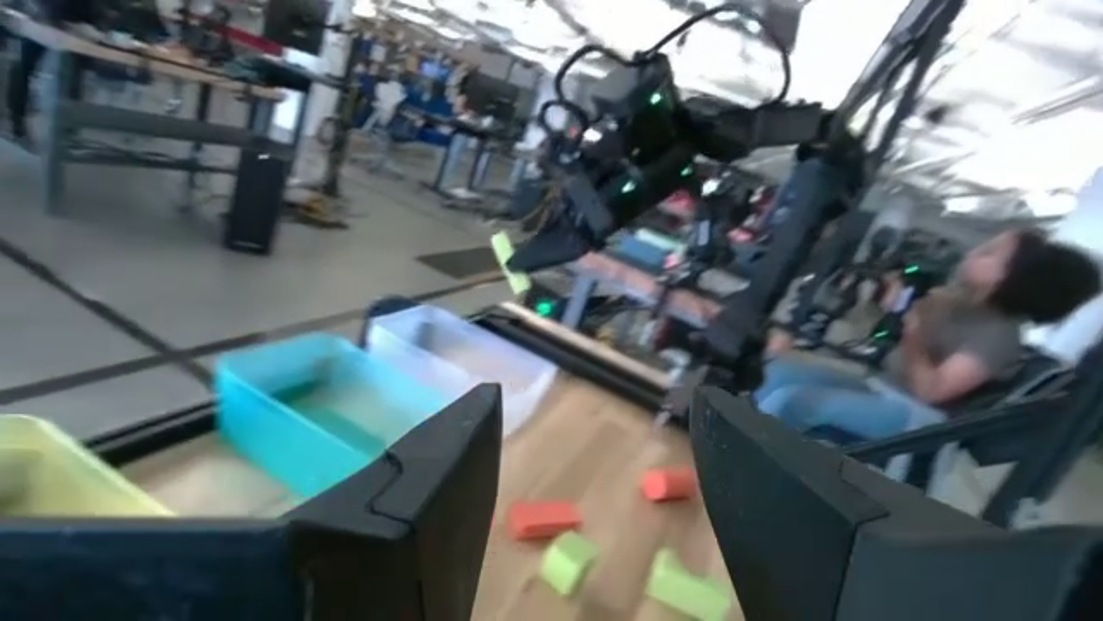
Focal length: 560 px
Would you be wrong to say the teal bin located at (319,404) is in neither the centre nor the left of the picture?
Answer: yes
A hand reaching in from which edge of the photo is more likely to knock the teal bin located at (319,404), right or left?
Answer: left
